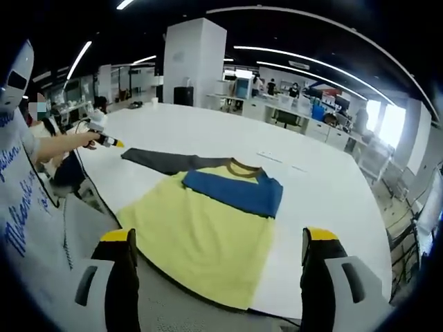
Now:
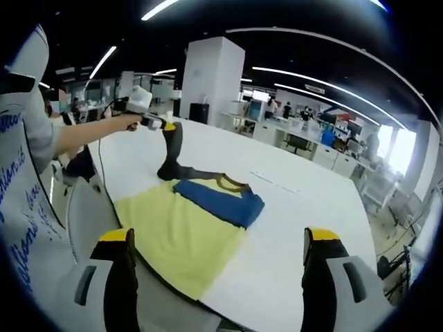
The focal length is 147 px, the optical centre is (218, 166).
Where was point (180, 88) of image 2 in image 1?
[161, 73]
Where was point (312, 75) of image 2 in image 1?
[297, 52]
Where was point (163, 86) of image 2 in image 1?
[143, 74]
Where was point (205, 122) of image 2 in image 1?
[192, 104]
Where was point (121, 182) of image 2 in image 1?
[118, 185]
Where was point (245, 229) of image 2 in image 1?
[274, 218]
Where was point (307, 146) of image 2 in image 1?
[297, 121]
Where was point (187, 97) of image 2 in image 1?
[169, 81]
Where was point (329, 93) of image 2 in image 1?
[315, 69]
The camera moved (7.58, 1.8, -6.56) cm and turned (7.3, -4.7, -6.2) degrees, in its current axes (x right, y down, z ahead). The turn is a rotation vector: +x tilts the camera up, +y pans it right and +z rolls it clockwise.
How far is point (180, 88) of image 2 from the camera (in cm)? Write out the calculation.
Match in image 1: (161, 73)
Lens distortion: too large to triangulate
Estimated depth ≈ 333.0 cm
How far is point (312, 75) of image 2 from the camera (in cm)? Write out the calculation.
Match in image 1: (297, 52)
Lens distortion: too large to triangulate
Estimated depth ≈ 346.3 cm
